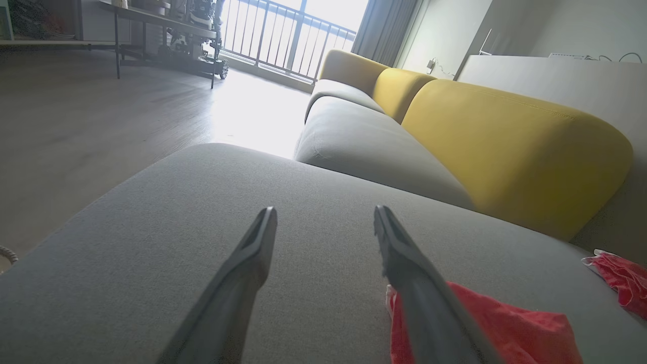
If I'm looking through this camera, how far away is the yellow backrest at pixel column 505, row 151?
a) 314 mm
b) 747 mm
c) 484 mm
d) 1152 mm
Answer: b
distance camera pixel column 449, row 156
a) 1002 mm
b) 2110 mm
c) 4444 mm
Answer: a
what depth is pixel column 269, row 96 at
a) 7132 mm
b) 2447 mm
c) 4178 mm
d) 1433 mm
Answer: b
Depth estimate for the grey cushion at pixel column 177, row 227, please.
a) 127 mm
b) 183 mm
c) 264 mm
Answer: c
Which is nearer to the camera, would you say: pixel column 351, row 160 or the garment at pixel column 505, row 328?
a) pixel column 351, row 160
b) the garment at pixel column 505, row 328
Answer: b
